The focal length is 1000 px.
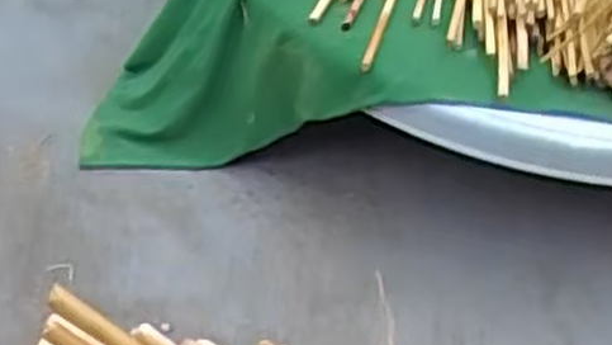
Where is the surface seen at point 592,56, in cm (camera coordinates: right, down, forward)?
(30.4, -12.4, 105.8)

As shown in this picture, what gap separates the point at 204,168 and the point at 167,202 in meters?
0.08

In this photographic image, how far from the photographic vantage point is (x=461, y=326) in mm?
1050

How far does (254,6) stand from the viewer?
117.3 cm

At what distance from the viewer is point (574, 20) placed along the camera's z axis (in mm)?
1077

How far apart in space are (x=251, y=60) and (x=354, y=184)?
19.1 cm

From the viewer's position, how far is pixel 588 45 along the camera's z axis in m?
1.06

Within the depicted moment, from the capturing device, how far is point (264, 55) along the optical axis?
1.16 metres

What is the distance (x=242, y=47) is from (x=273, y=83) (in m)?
0.06

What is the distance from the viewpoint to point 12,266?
3.216 feet

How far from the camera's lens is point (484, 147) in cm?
106.0

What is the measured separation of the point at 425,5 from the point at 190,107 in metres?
0.31

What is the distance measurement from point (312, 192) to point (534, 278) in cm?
27.3

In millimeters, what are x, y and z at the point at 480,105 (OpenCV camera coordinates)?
(181, -69, 1033)

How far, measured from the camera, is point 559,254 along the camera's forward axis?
1.17m

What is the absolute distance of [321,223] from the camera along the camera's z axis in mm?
1149

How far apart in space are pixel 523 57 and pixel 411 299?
0.29 meters

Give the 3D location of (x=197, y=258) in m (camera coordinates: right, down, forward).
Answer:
(-0.118, 0.092, 1.082)
